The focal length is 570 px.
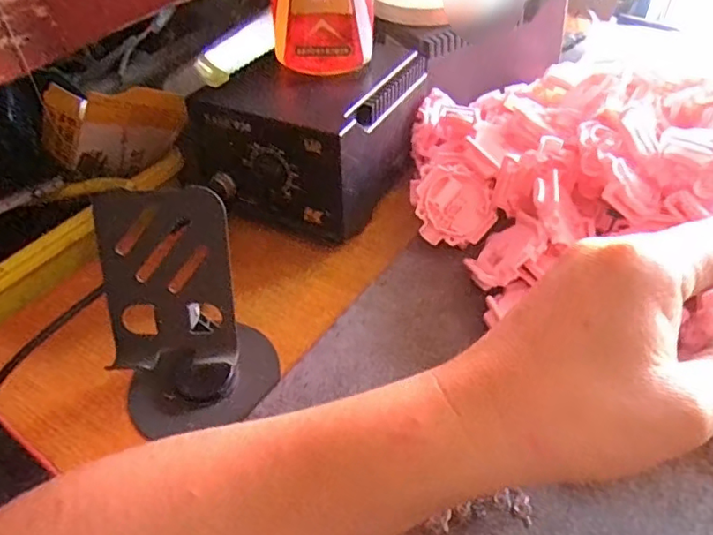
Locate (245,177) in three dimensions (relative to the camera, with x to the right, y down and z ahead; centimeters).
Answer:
(-7.5, -6.2, 39.0)

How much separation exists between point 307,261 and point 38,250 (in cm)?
18.2

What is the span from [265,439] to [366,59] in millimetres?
277

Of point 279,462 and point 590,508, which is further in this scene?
point 590,508

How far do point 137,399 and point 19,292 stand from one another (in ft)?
0.464

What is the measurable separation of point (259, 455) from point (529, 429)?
92 millimetres

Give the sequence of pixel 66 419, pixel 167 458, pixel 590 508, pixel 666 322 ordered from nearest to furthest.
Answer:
pixel 666 322 < pixel 167 458 < pixel 590 508 < pixel 66 419

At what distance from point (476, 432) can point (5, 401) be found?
0.265 m

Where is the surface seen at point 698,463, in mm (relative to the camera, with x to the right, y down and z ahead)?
(162, 93, 272)

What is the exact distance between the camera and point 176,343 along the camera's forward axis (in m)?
0.271

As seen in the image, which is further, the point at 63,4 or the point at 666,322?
the point at 63,4

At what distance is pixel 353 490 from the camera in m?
0.186

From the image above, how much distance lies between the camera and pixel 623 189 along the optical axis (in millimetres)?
316

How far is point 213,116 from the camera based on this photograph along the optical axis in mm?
368

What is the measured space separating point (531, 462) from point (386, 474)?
4.7 centimetres

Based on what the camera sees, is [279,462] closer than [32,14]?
Yes

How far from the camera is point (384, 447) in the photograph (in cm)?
18.8

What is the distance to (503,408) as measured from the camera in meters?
0.184

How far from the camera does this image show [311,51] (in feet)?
1.245

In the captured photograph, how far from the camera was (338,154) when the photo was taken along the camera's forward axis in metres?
0.336

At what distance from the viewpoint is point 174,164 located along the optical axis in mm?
474

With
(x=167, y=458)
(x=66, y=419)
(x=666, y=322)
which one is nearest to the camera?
(x=666, y=322)

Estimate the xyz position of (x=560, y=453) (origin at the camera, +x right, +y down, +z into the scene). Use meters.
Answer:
(0.065, 0.059, 0.182)
